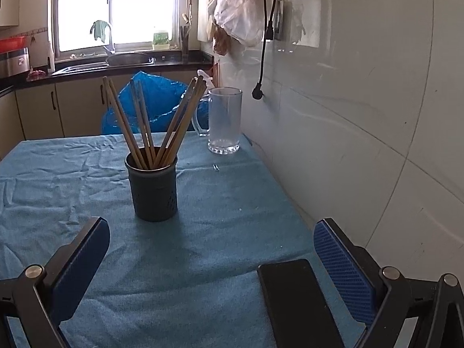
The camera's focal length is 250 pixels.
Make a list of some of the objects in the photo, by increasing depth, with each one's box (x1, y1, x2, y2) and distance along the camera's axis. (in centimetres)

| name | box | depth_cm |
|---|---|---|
| dark gray cup | [125, 153, 178, 222] | 36.5 |
| wooden chopstick | [162, 78, 207, 167] | 38.1 |
| clear glass mug | [192, 87, 242, 154] | 59.6 |
| blue plastic bag | [101, 71, 208, 135] | 95.0 |

